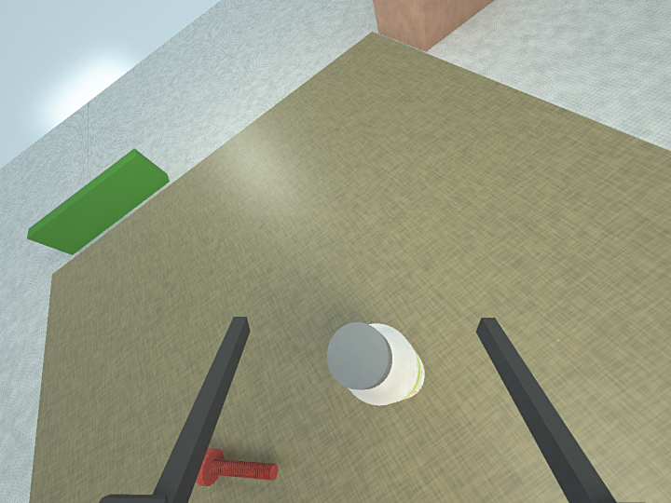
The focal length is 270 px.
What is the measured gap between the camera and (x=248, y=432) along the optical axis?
275 mm

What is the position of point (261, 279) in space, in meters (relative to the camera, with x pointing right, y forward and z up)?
(-0.098, 0.354, -0.038)

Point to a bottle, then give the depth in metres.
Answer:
(372, 361), 0.123 metres

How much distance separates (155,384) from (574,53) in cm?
184.9

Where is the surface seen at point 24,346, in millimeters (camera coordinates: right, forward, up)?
(-1846, 1588, -562)

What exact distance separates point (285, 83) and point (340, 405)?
2143 mm

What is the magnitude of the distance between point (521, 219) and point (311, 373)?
0.270 m

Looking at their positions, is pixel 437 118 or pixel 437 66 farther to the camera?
pixel 437 66

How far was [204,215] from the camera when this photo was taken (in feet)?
1.486

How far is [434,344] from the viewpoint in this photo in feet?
0.830

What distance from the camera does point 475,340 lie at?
0.243 metres

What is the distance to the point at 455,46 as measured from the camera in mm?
1461

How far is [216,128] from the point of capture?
6.379 feet

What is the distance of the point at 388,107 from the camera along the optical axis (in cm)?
41.7

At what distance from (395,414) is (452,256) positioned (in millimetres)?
163

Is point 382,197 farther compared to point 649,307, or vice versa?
point 382,197

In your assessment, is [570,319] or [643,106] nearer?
[570,319]

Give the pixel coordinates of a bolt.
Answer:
(232, 469)

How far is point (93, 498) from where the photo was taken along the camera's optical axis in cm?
30.0
